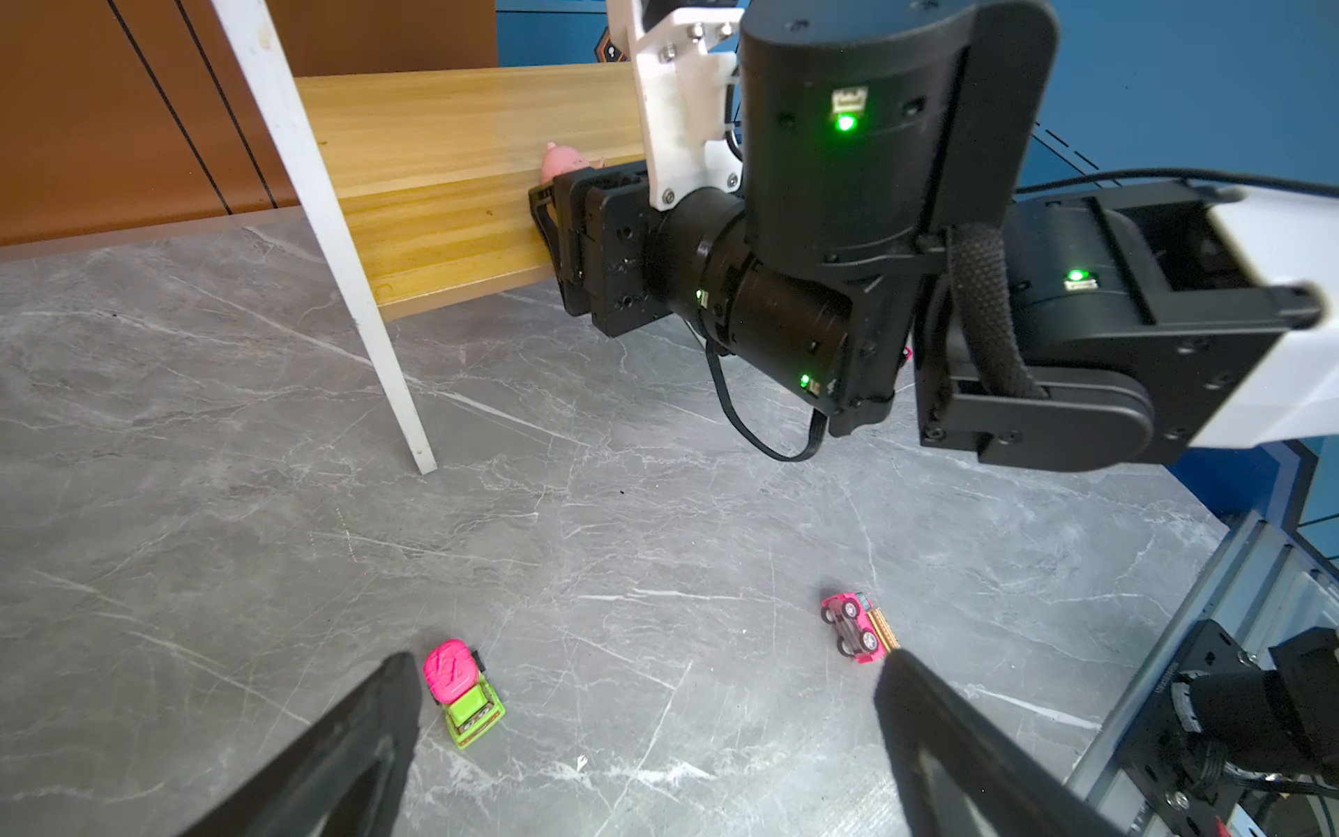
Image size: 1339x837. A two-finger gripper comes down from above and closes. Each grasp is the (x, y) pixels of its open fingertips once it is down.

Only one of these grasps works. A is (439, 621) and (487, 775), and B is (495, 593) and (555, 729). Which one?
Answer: A

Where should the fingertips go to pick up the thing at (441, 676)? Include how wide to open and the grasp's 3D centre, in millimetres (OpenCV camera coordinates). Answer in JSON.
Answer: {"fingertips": [[424, 721], [502, 663]], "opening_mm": 49, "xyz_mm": [-114, 161, 286]}

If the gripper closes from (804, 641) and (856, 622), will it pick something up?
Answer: No

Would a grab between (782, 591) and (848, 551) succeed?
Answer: No

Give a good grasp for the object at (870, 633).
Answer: [[809, 635], [877, 591]]

